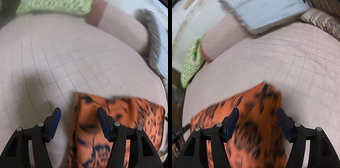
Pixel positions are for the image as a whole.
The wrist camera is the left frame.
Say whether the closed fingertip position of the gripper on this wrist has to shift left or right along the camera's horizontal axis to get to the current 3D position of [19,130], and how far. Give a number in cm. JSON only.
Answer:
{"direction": "left", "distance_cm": 5.5}

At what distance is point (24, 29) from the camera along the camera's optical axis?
203 mm

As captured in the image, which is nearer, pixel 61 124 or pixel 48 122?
pixel 48 122

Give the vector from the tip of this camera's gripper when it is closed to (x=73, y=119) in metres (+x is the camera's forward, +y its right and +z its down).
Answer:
(0.007, -0.007, 0.029)

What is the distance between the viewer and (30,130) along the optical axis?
0.059 m

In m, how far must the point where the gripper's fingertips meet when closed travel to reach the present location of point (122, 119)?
0.095

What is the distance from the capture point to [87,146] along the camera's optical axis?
91 millimetres

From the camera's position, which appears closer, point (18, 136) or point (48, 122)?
point (18, 136)

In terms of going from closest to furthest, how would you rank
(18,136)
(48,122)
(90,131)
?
1. (18,136)
2. (48,122)
3. (90,131)

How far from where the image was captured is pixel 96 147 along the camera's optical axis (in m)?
0.093

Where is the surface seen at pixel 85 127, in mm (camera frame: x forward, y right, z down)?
(107, 4, 64)

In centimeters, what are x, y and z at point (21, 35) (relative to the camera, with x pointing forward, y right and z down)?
(18.4, -22.4, -18.3)

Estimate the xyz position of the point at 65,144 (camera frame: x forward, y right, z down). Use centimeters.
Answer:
(10.8, -2.9, 10.6)

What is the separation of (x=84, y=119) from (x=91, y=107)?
2.2cm

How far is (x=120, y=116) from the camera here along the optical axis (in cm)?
13.5

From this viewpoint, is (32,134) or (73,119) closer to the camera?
(32,134)

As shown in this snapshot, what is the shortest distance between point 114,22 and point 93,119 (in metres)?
0.453

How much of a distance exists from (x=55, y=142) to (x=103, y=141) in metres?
0.081

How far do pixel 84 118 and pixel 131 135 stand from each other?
0.241ft

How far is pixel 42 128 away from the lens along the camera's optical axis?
0.063m

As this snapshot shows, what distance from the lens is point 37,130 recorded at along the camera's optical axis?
5.9 cm

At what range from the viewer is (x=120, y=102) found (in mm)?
154

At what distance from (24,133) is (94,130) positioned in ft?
0.313

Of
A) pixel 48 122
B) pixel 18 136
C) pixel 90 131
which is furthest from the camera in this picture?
pixel 90 131

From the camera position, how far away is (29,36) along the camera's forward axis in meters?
0.193

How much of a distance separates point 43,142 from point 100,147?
9.2 cm
